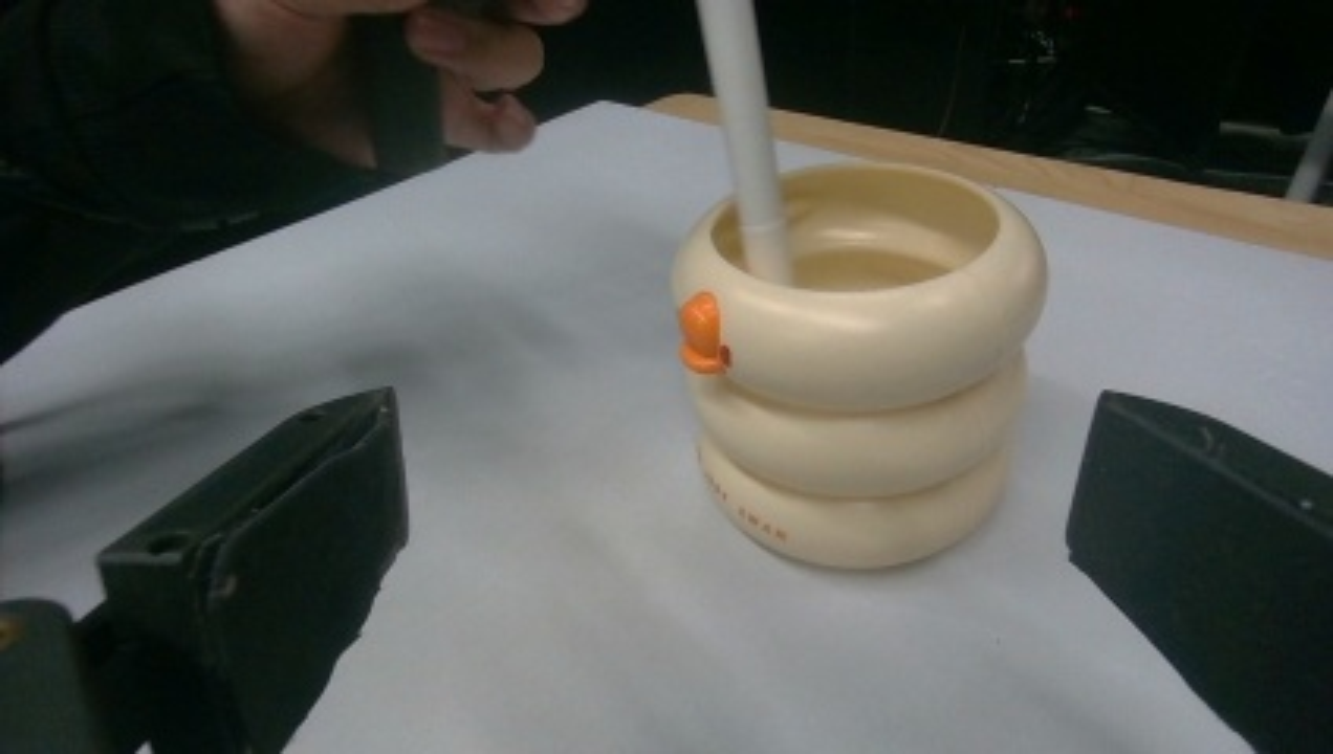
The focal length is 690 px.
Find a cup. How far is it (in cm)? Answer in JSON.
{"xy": [859, 369], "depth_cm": 16.4}
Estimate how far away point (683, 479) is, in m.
0.261
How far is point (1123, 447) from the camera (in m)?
0.072
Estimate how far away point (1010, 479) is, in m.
0.236
